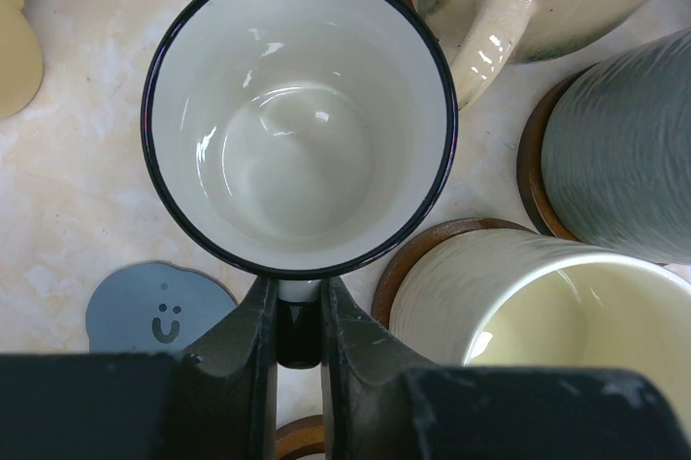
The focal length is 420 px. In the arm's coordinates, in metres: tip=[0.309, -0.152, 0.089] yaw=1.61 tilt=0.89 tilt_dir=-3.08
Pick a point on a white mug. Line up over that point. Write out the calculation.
White mug: pixel (535, 318)
Where the gripper would land: (300, 281)
Offset right in the picture ~ 0.123 m
Offset up in the picture ~ -0.027 m
Picture right, in the arm's axes = (cos(yaw), sin(yaw)) = (cos(1.61), sin(1.61)) = (-0.039, 0.999)
Picture up, in the arm's axes = (-sin(yaw), cos(yaw)) = (-0.999, -0.039)
Move = offset right * picture right + offset up * picture up = 0.123 * (-0.039, 0.999) + (-0.027) * (-0.999, -0.039) = (0.022, 0.124) m
Target = tip + move = (0.309, -0.152) + (0.022, 0.124) = (0.331, -0.028) m
Length of the move = sqrt(0.022**2 + 0.124**2) = 0.126 m
Lined up already (within 0.02 m)? 0.126 >= 0.02, so no
